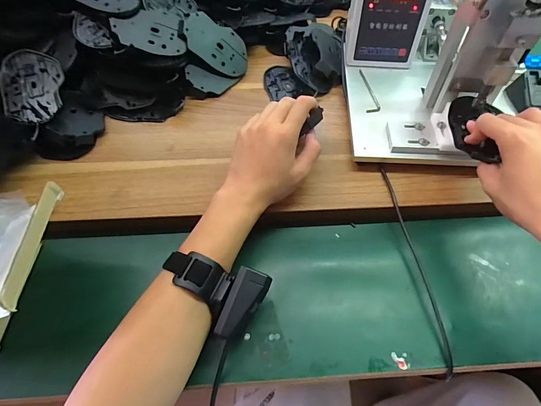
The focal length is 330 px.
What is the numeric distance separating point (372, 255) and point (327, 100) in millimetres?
275

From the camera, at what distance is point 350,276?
39.3 cm

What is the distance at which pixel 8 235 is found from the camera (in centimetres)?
35.5

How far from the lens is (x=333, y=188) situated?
1.420ft

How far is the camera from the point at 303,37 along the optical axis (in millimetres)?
571

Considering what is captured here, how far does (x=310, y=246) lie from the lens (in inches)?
16.33

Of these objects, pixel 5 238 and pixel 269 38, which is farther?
pixel 269 38

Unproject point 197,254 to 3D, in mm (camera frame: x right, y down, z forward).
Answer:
(-71, 51, 339)

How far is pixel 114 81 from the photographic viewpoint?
52.6cm

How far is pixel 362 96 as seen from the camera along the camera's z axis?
19.72 inches

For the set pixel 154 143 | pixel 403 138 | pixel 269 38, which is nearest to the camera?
pixel 403 138

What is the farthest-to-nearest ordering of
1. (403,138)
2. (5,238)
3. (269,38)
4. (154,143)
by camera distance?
(269,38) → (154,143) → (403,138) → (5,238)

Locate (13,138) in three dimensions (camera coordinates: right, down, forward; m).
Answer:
(-0.326, -0.083, 0.455)

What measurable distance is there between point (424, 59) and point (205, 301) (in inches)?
21.00

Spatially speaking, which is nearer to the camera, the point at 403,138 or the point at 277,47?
the point at 403,138

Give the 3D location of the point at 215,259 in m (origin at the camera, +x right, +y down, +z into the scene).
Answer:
(-0.054, 0.057, 0.340)

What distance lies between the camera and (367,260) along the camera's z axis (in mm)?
403

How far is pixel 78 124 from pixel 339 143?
0.371 meters

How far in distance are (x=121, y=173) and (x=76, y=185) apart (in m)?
0.052

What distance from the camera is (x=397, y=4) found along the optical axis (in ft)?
1.535

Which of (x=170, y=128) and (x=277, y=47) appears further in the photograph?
(x=277, y=47)

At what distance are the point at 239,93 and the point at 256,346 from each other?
0.390m

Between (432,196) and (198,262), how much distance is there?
299 millimetres
